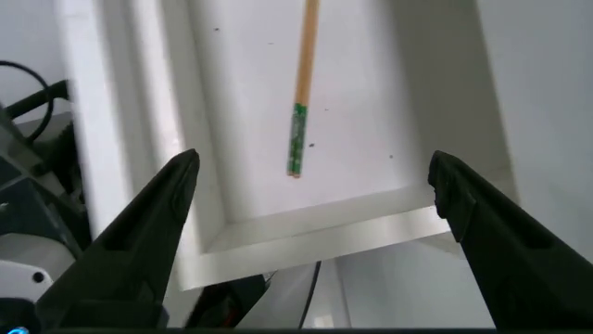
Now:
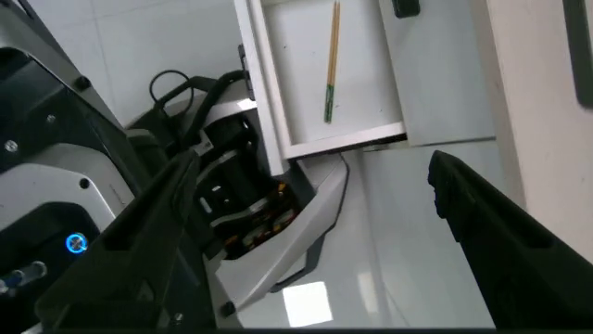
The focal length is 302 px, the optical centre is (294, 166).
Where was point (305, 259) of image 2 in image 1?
out of view
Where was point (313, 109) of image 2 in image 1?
[269, 150]
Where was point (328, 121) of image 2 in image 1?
[295, 173]
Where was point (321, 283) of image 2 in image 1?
out of view
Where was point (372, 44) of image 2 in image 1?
[376, 37]
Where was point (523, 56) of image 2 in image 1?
out of view
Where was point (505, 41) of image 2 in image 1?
out of view
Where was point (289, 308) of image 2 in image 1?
out of view
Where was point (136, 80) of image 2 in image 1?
out of view
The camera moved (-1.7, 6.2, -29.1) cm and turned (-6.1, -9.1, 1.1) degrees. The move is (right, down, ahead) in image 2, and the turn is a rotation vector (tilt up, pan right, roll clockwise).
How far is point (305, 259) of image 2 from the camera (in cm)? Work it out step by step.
Same point in image 1: out of view, so can't triangulate
Depth ≈ 79.0 cm
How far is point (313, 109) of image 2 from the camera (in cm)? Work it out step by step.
Same point in image 1: (269, 150)
Lens distortion: small
Corrected for the turn = (269, 150) rotated by (6.1, 9.1, -1.1) degrees = (316, 117)
Shift in y = 117 - 109 = 8 px, too small to triangulate
Depth ≈ 59.9 cm
